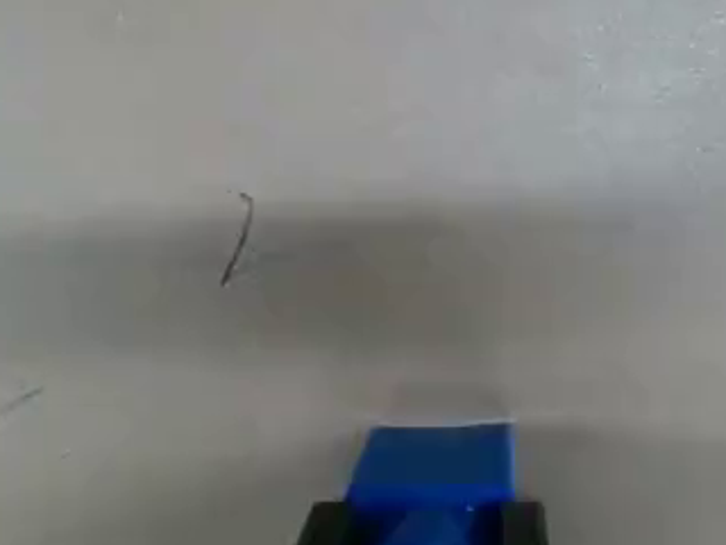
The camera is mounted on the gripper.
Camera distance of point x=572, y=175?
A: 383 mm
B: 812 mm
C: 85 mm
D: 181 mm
D
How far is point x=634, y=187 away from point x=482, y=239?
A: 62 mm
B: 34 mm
B
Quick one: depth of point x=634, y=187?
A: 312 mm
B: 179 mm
B
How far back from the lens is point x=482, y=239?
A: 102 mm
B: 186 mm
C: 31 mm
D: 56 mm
B
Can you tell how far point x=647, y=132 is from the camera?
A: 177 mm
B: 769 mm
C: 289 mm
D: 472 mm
A
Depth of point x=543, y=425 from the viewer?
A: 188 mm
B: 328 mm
A
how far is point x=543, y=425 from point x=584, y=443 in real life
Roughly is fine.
10 mm
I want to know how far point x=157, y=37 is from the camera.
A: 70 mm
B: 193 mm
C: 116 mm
B
